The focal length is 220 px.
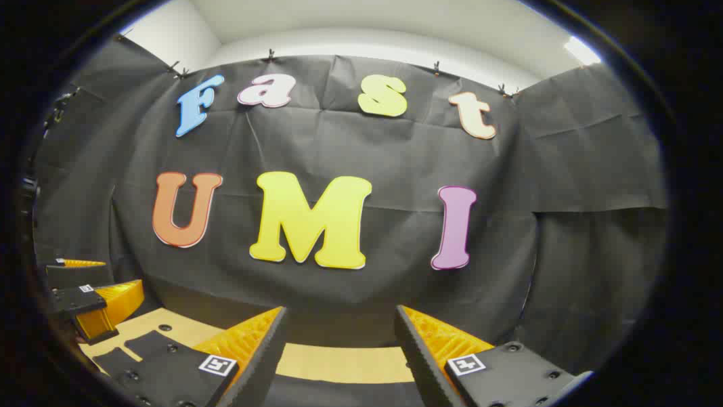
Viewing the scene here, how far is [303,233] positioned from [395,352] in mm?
572

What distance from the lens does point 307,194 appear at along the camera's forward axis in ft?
2.382

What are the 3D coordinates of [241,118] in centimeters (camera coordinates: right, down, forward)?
(-47.2, -40.3, 72.5)

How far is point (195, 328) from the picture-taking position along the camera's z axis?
1.580 feet

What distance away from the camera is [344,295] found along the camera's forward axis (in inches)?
25.80

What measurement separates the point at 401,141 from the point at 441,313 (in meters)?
0.773

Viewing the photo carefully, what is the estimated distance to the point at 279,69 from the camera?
0.856 metres

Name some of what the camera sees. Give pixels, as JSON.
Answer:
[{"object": "white ceiling", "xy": [380, 12]}]

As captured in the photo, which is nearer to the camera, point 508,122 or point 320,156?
point 320,156

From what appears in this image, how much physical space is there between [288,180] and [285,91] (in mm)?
509

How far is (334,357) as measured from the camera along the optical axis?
529mm

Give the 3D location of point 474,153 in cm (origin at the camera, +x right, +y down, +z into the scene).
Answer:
(51.5, -26.6, 87.8)

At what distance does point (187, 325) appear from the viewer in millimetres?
472

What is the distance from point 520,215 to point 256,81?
1.348 m

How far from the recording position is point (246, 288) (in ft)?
1.993

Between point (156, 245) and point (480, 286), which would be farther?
point (480, 286)

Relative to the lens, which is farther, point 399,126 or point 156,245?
point 399,126

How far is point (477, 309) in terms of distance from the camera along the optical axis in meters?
0.679
